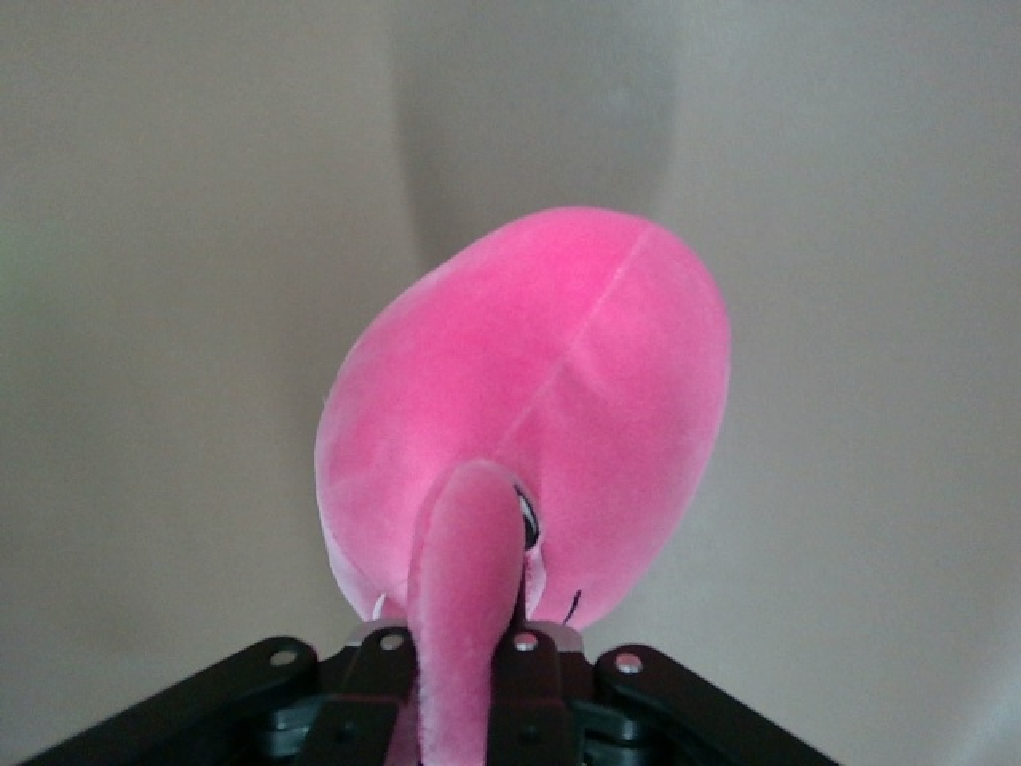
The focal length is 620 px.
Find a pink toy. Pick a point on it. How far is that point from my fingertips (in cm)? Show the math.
Where the fingertips would meet: pixel (476, 623), depth ≈ 16.4 cm
Pink toy: pixel (540, 382), depth ≈ 17.9 cm
Forward = object depth - fingertip depth = 17.9 - 16.4 = 1.5 cm
Right of the fingertips ≈ 1.8 cm
Down from the fingertips ≈ -6.4 cm
Total distance = √(forward² + right² + down²) = √(1.5² + 1.8² + (-6.4)²) = 6.8 cm
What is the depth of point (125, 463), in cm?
50.6
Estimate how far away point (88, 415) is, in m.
0.493
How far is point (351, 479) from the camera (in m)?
0.178
